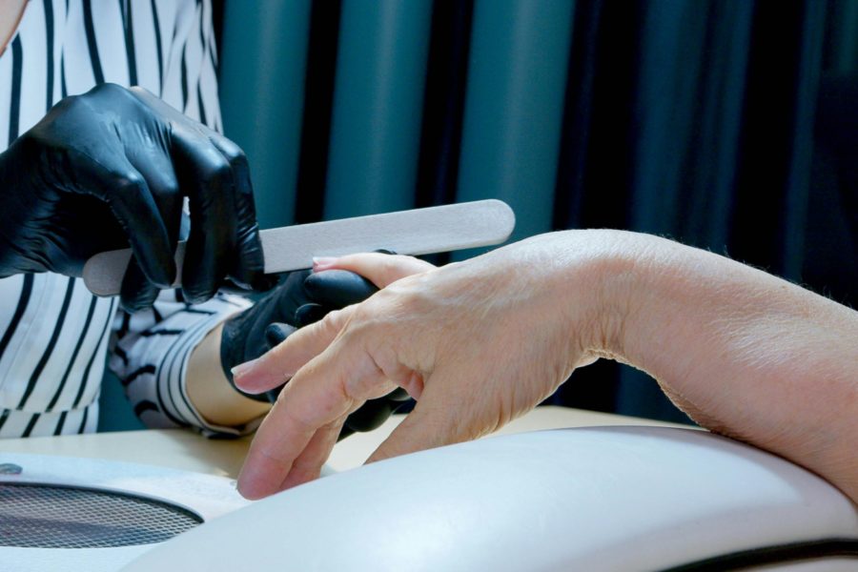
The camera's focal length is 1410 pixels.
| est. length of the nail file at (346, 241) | 17.3cm |
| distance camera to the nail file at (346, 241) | 56.8cm |
